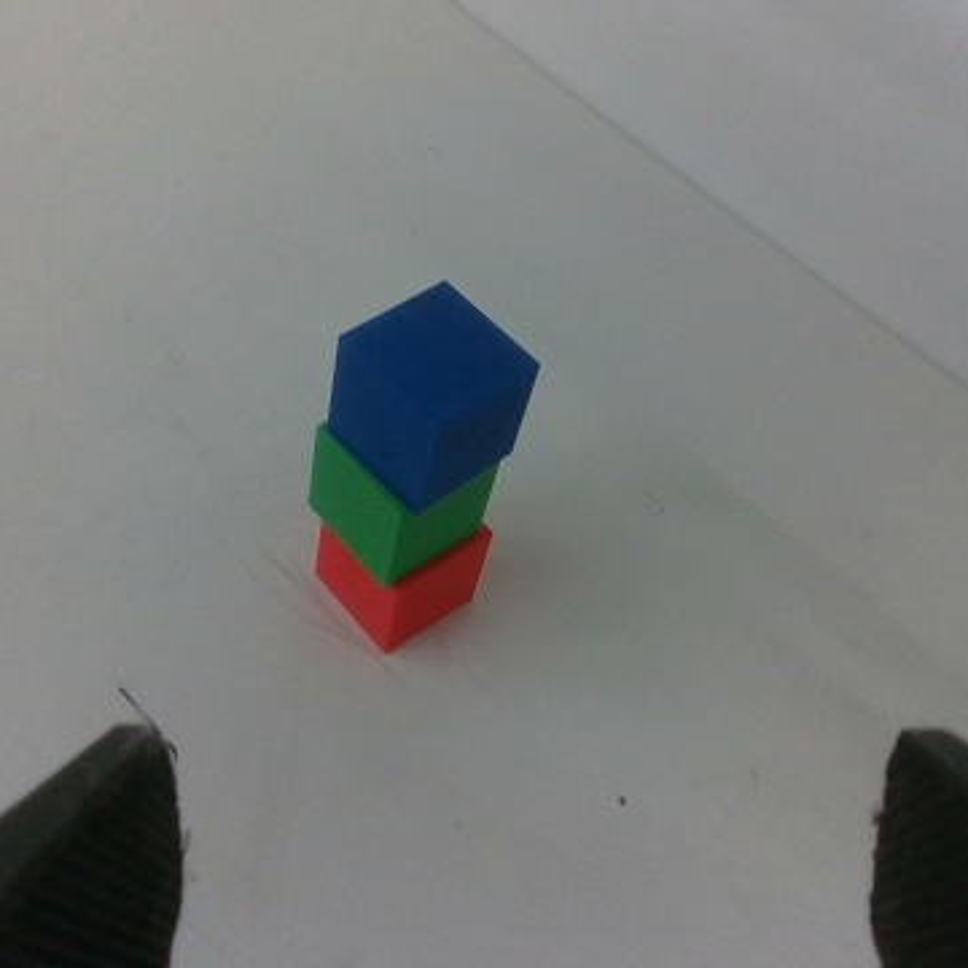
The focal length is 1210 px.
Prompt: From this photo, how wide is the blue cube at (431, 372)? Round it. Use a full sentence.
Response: For the blue cube at (431, 372), the width is 3 in.

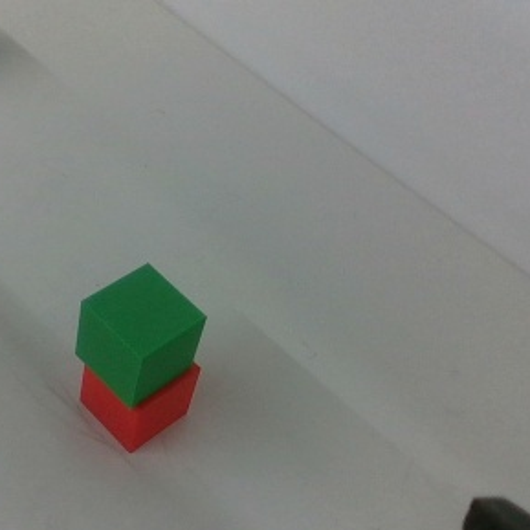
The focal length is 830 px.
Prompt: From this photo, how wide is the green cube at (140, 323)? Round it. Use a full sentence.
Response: For the green cube at (140, 323), the width is 3 in.

